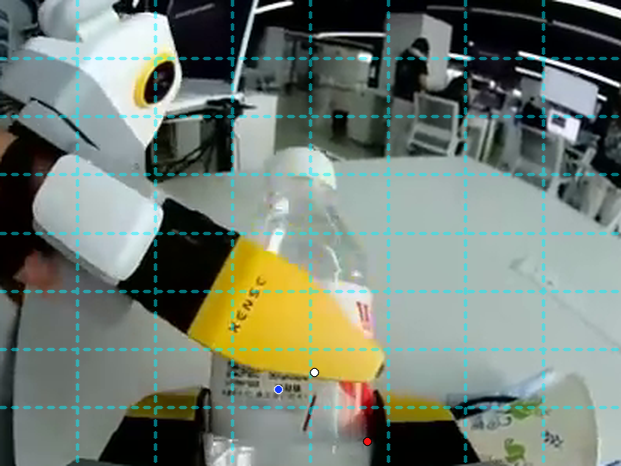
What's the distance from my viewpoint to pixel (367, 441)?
0.08 metres

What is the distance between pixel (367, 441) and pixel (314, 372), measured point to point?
0.03 metres

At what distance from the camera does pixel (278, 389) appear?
0.08 metres

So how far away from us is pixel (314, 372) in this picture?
0.08 metres

